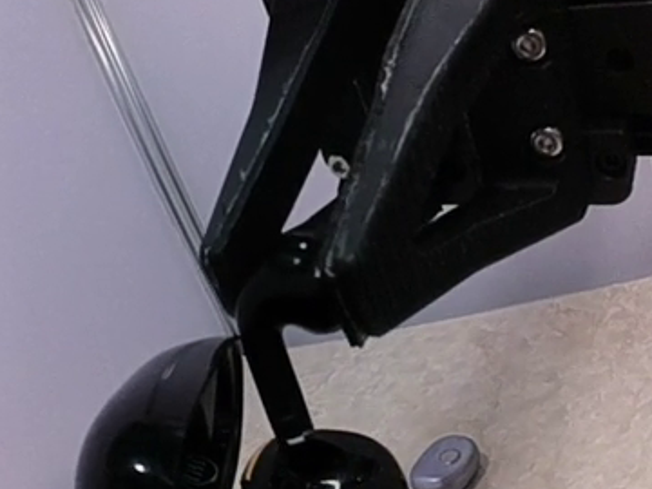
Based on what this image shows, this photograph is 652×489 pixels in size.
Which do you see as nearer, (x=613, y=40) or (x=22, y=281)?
(x=613, y=40)

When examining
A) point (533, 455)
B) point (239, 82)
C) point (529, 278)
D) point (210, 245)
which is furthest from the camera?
point (239, 82)

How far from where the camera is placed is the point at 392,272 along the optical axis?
9.3cm

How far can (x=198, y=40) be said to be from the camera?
33.99 inches

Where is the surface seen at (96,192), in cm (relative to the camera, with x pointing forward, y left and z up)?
(86.1, 32.2, 7.4)

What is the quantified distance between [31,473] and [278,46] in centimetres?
71.4

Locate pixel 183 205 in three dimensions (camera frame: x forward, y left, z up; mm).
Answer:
(977, 220, 61)

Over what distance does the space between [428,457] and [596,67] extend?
41.3cm

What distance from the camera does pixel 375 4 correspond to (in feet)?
0.433

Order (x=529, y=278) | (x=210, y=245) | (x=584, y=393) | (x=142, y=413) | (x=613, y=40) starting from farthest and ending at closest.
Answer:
(x=529, y=278) > (x=584, y=393) > (x=613, y=40) > (x=210, y=245) > (x=142, y=413)

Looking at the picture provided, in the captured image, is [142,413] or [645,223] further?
[645,223]

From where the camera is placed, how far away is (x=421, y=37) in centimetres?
10.2

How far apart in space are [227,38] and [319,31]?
2.552 ft

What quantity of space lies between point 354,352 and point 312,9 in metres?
0.706

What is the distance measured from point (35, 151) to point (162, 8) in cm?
27.6

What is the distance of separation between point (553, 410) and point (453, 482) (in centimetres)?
11.8

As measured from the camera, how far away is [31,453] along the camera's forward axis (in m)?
0.679

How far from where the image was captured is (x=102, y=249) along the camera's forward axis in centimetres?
84.6

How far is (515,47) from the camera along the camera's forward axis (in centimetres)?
11.5

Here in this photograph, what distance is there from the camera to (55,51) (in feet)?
2.756

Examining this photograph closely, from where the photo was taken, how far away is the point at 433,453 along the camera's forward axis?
48.6 centimetres

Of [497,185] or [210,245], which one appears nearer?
[210,245]

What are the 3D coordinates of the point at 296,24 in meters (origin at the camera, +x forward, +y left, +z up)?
(0.124, 0.006, 0.044)
